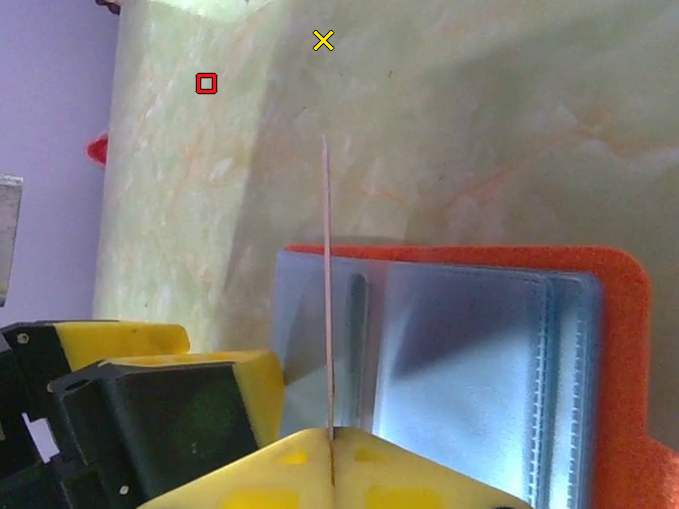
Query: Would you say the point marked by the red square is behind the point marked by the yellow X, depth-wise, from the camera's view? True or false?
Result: true
